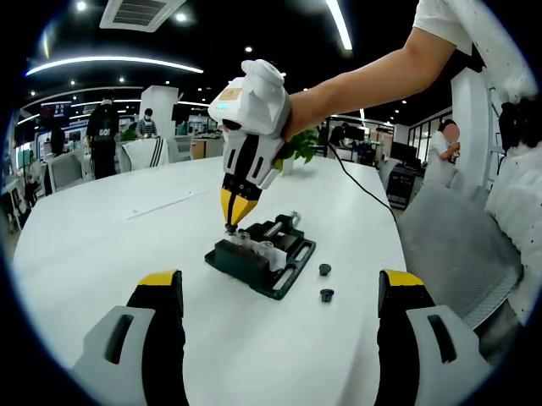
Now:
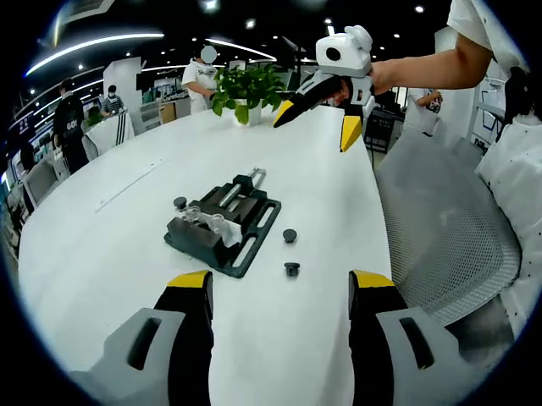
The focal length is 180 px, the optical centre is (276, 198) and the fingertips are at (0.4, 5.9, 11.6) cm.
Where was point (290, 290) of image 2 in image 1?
[324, 312]
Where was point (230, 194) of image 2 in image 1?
[273, 229]
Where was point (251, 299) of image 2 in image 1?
[289, 318]
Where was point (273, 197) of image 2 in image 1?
[308, 238]
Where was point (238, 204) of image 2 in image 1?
[278, 239]
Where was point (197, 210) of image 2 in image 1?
[247, 236]
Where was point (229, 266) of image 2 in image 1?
[270, 288]
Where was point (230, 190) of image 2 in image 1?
[273, 226]
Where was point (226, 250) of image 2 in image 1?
[270, 274]
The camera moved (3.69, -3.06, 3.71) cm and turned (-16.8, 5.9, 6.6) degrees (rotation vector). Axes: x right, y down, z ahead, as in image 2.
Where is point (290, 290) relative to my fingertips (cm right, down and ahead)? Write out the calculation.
Same point in image 1: (324, 312)
Lens distortion: too large to triangulate
Estimated depth ≈ 19.5 cm
Right of the camera ≈ 1.7 cm
Down from the camera ≈ 11.0 cm
Offset = (right, down, depth) − fingertips = (1.7, 11.0, 19.5) − (0.4, 5.9, 11.6) = (1.3, 5.1, 7.9) cm
If I closed now, would that point be between the fingertips? no
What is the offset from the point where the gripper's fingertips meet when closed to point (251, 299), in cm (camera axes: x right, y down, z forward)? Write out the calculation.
Same point in image 1: (289, 318)
Lens distortion: too large to triangulate
Estimated depth ≈ 18.2 cm
Right of the camera ≈ -2.8 cm
Down from the camera ≈ 11.7 cm
Offset = (right, down, depth) − fingertips = (-2.8, 11.7, 18.2) − (0.4, 5.9, 11.6) = (-3.2, 5.8, 6.6) cm
If I closed now, would that point be between the fingertips? no
